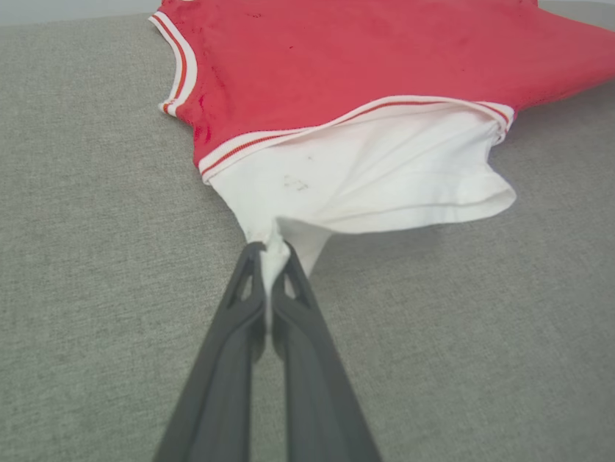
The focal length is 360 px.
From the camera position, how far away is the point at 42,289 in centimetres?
16.0

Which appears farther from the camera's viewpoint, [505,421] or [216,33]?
[216,33]

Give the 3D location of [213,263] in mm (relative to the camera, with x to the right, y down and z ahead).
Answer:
(-48, 16, 180)

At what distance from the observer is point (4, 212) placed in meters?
0.179

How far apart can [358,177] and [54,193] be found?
0.166 meters

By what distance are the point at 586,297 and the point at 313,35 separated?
11.16 inches

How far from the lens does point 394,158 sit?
184mm

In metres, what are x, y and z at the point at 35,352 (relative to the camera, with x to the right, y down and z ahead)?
(-0.118, 0.053, 0.146)

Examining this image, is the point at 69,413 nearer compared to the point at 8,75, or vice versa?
the point at 69,413

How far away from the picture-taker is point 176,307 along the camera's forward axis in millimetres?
166

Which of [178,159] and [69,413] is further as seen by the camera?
[178,159]

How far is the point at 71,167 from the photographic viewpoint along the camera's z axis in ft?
0.659

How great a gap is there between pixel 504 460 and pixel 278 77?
266mm

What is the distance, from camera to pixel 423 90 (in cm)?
27.6

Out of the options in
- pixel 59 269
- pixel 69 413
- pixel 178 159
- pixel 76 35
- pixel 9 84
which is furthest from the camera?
pixel 76 35

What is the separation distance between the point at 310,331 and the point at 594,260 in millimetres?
226

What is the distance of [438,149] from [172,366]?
0.165 m

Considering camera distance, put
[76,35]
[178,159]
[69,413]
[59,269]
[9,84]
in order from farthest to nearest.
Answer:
1. [76,35]
2. [9,84]
3. [178,159]
4. [59,269]
5. [69,413]

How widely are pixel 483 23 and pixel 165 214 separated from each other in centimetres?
37.3

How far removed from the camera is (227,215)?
0.196 meters

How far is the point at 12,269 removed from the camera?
163 millimetres

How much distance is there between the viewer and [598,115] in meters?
0.299

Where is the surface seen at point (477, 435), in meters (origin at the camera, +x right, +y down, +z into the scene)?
(0.076, 0.091, 0.163)
